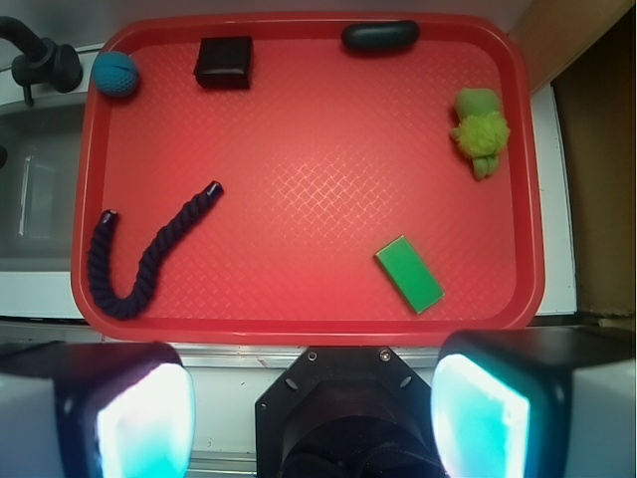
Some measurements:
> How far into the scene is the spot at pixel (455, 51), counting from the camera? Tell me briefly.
From the lens, the spot at pixel (455, 51) is about 12.0in away.
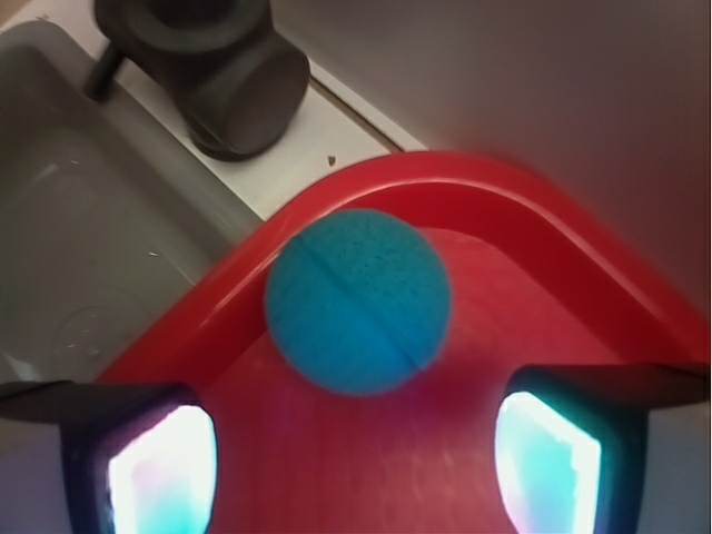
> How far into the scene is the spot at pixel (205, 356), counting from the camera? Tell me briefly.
From the lens, the spot at pixel (205, 356) is about 3.6in away.
